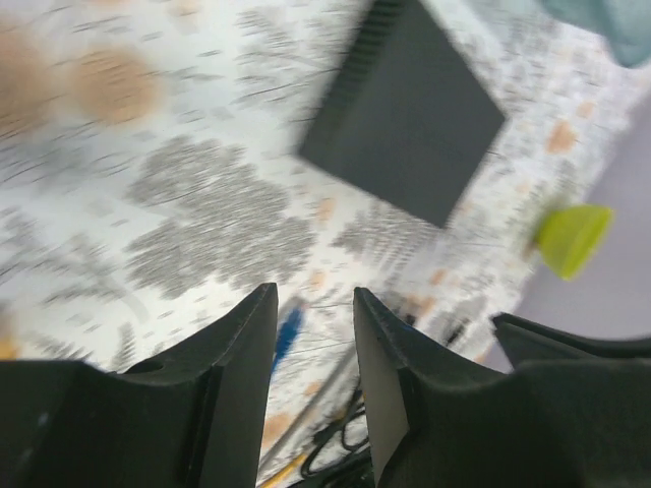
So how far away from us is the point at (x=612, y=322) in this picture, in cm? 61.7 cm.
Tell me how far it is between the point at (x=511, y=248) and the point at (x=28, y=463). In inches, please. 22.3 in.
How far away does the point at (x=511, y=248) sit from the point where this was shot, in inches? 20.6 in.
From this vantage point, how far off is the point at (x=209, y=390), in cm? 6.2 cm.
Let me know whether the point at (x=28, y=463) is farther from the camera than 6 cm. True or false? False.
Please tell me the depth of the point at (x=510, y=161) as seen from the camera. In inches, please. 15.7 in.
